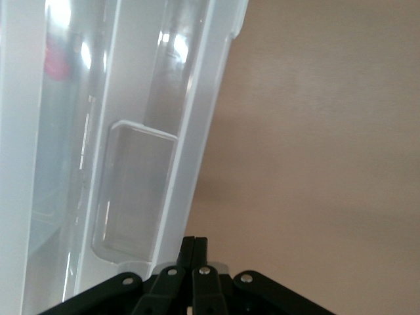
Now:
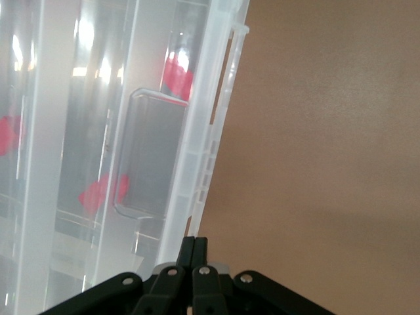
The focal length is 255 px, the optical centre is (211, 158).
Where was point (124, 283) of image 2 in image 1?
on the gripper
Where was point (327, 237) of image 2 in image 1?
[199, 210]
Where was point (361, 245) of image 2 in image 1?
[231, 218]
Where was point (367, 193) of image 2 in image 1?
[233, 167]
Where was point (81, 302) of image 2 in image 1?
on the gripper
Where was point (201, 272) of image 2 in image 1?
on the gripper
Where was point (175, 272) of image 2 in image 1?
on the gripper
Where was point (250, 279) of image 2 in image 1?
on the gripper
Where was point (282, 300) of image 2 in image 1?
on the gripper
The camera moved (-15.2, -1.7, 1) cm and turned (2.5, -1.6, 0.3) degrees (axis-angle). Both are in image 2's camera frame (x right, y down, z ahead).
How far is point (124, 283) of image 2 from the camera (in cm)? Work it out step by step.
Same point in image 1: it moves with the camera, so can't triangulate
Depth ≈ 10.7 cm
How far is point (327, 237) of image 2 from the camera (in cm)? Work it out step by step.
Same point in image 1: (199, 210)
Lens distortion: small
With the camera's turn undone = (199, 210) rotated by (-2.5, 1.6, -0.3) degrees = (206, 222)
Shift in x = 206 - 327 = -121 px
Pixels from centre = 206 - 211 = -5 px
Depth = (focal length · move right - pixels from centre · move ahead) / shift = (255 · (-15.2) - (-5) · 1) / (-121) = (-3876 - (-5)) / (-121) = -3871 / (-121) = 32.0 cm
